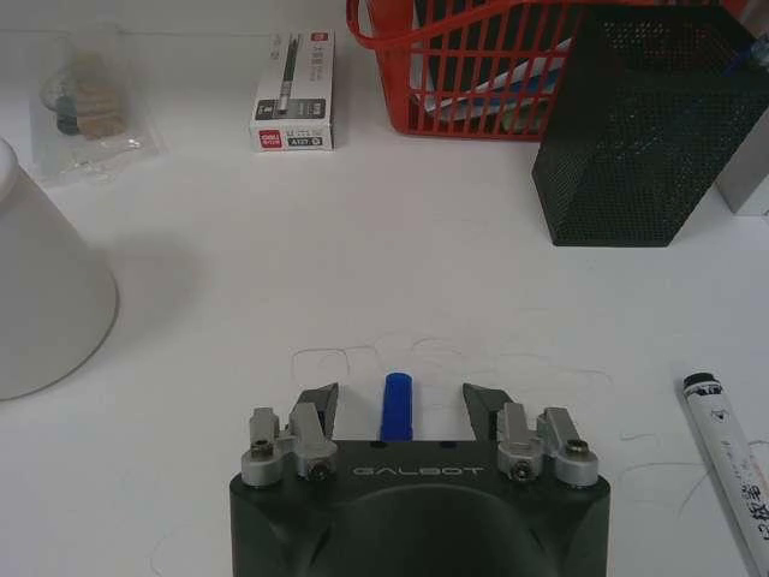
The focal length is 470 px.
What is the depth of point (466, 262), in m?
0.277
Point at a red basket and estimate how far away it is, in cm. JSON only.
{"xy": [481, 61], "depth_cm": 29.0}
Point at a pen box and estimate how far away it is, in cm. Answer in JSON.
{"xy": [294, 90], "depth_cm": 34.8}
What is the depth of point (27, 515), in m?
0.195
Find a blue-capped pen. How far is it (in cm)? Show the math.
Position in the image: (397, 408)
Edges: (382, 407), (412, 407)
Apparent size = 412 - 382 = 30 px
Physical size ~ 1.3 cm
Depth = focal length * physical size / apparent size = 470 * 1.3 / 30 = 20.4 cm
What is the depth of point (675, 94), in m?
0.202
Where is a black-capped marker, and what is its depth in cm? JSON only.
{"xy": [723, 457], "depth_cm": 19.6}
